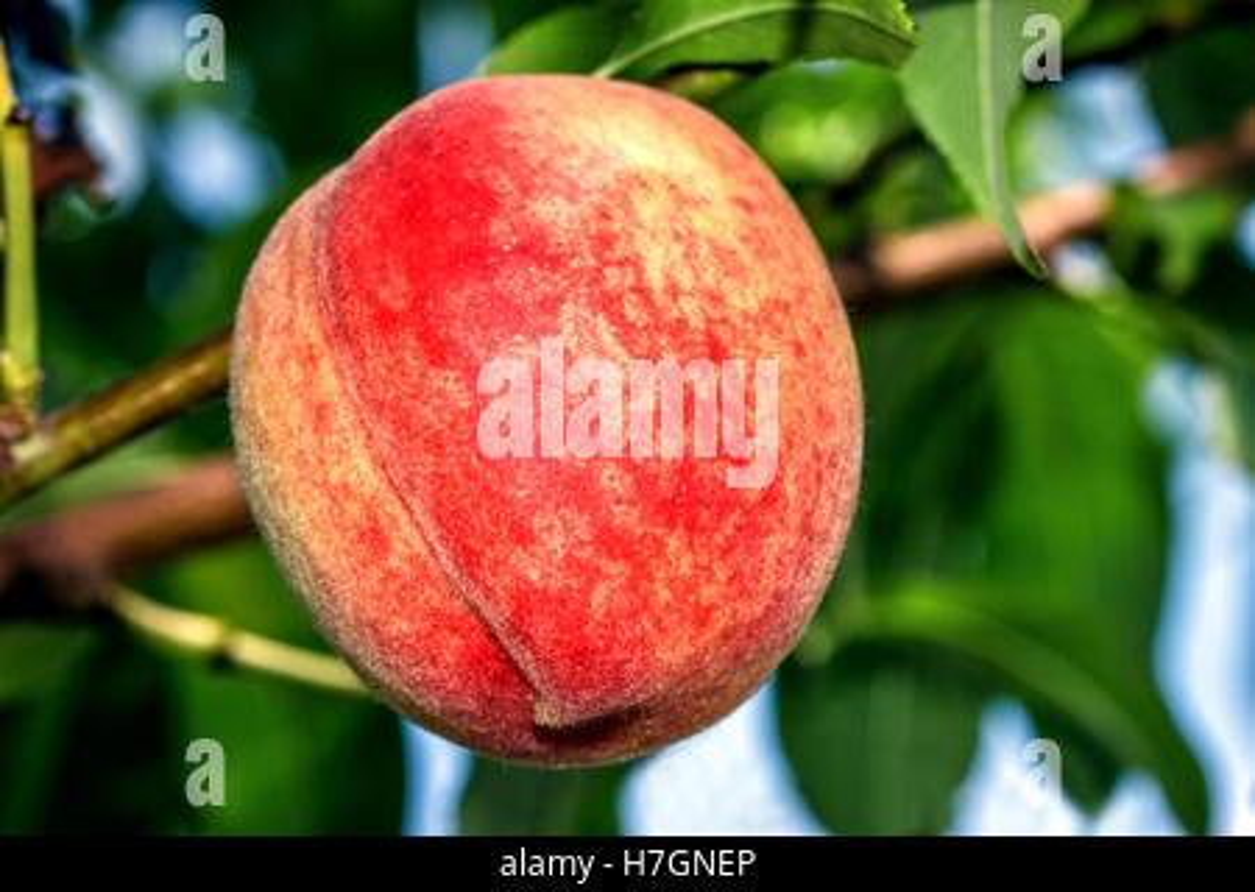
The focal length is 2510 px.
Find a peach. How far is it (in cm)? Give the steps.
Position in the image: (545, 517)
Edges: (483, 82), (617, 756)
Size in the image = √((617 - 483)² + (756 - 82)²) = 687 px
Physical size ≈ 7.2 cm
Depth = focal length · physical size / size in the image = 2510 · 7.2 / 687 = 26.3 cm
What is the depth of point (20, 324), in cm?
29.1
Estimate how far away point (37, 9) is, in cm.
31.8
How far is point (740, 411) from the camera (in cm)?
25.9
